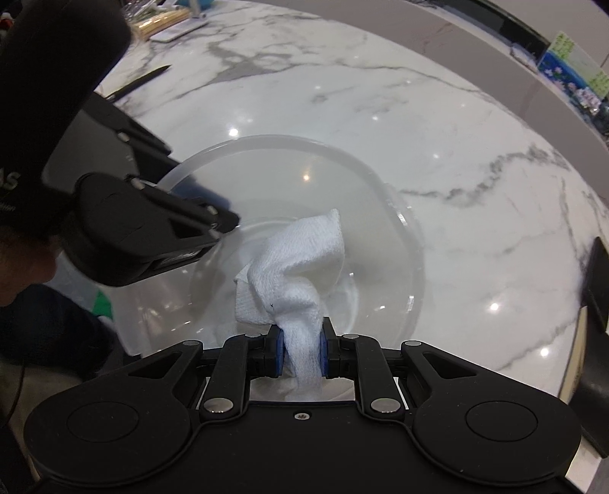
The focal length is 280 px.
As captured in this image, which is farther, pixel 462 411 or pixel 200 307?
pixel 200 307

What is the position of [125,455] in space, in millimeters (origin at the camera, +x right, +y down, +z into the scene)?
(-32, 36, 34)

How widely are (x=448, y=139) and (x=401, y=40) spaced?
1198mm

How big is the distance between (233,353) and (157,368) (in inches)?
0.97

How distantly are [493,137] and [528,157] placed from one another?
74mm

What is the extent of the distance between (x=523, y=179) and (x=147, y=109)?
1.582 ft

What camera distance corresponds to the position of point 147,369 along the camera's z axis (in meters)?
0.07

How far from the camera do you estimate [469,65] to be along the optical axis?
915 millimetres

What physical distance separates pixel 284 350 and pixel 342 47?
1.464 feet

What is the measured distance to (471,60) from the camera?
2.912ft

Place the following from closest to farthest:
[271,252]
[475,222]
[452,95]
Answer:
[271,252]
[475,222]
[452,95]

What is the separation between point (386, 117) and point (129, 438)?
13.51 inches

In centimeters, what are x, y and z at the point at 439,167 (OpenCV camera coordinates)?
(14.5, -9.4, 26.7)

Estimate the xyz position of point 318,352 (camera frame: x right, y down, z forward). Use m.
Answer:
(0.007, 0.040, 0.115)

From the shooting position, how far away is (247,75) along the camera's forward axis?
305mm

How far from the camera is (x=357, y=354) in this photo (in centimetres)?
8.6

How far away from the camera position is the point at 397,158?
265 mm

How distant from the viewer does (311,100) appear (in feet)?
0.95

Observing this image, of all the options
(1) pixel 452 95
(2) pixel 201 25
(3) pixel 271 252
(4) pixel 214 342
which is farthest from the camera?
(2) pixel 201 25

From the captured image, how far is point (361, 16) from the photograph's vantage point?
101.5 cm

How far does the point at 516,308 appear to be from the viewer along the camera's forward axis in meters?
0.21

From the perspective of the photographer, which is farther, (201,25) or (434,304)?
(201,25)

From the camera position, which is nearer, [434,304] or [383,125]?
[434,304]
